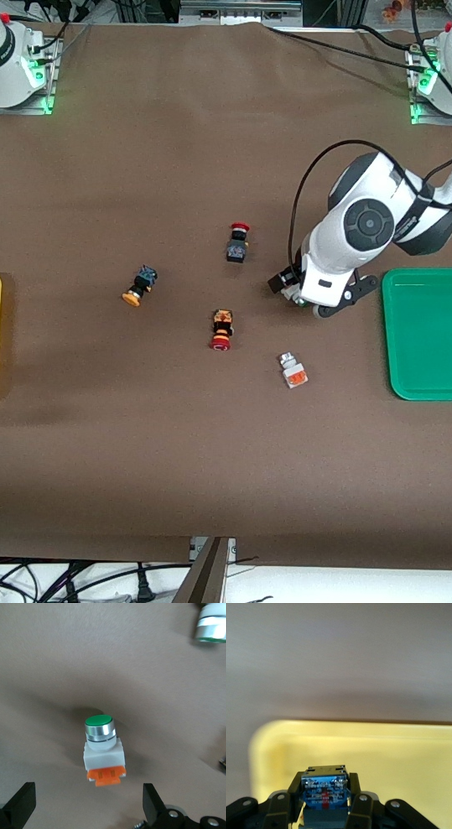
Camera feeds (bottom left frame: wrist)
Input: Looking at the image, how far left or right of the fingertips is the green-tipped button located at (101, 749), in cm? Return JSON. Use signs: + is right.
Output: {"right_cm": 1.1}
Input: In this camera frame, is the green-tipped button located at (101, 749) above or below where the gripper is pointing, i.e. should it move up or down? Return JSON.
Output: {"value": "up"}
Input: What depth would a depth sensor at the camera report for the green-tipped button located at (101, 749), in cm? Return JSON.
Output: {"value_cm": 16.2}
